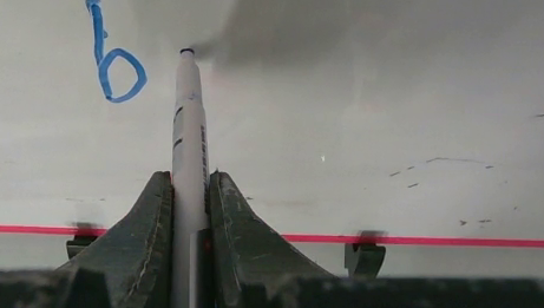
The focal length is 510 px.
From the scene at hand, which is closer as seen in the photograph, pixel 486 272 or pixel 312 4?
pixel 312 4

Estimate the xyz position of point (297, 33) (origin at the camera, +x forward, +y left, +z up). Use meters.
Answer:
(0.176, -0.008, 0.042)

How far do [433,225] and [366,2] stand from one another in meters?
0.152

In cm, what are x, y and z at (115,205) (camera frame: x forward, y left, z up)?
(25.6, 8.1, -2.7)

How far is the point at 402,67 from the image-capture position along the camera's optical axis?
0.192 m

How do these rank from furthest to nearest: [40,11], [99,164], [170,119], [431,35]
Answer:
[99,164] → [170,119] → [431,35] → [40,11]

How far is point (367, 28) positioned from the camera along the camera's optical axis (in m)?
0.176

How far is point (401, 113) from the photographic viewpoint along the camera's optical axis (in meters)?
0.212

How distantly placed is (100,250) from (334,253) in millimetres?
228

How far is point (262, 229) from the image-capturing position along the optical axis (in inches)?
3.99

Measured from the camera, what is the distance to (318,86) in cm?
19.7

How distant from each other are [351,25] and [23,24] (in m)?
0.113

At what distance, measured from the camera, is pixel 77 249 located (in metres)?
0.264

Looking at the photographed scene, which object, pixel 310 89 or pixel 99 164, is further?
pixel 99 164

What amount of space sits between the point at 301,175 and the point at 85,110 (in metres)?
0.103

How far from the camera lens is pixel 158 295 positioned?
0.076m

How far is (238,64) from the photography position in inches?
7.30

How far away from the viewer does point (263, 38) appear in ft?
0.578

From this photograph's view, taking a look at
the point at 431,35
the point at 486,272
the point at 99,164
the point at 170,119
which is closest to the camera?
the point at 431,35

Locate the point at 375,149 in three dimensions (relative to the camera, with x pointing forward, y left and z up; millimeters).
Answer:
(228, -44, 2)

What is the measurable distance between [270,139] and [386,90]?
2.02 inches

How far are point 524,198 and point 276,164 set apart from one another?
0.122 metres

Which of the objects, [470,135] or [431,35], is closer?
[431,35]
